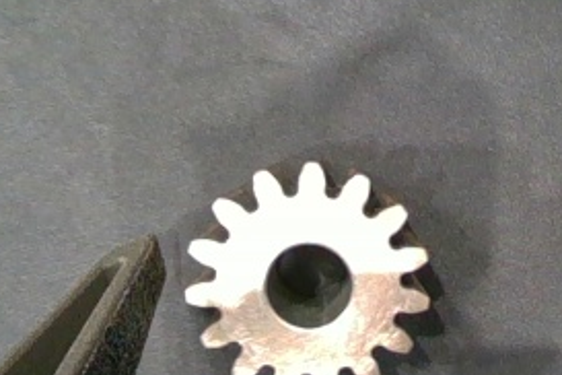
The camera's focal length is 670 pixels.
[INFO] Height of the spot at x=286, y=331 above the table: 25 millimetres
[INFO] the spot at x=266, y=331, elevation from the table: 25 millimetres
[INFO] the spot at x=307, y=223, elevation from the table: 25 millimetres
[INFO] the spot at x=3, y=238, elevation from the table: 0 millimetres
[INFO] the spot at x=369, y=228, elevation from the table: 24 millimetres
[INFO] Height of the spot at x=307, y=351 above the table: 25 millimetres
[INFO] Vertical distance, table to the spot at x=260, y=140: 0 millimetres
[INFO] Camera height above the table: 141 millimetres
